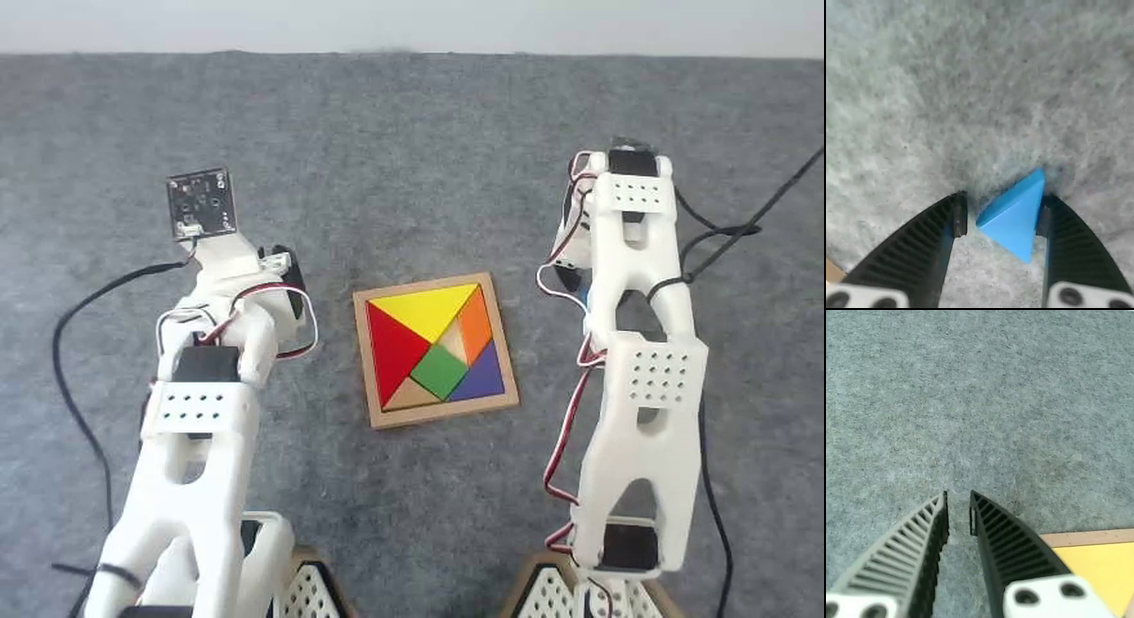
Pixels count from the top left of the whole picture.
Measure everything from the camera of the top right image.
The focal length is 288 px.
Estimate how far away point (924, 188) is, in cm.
11.0
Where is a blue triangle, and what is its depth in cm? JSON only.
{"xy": [1014, 214], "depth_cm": 11.1}
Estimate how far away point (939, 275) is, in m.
0.095
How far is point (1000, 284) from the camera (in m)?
0.139
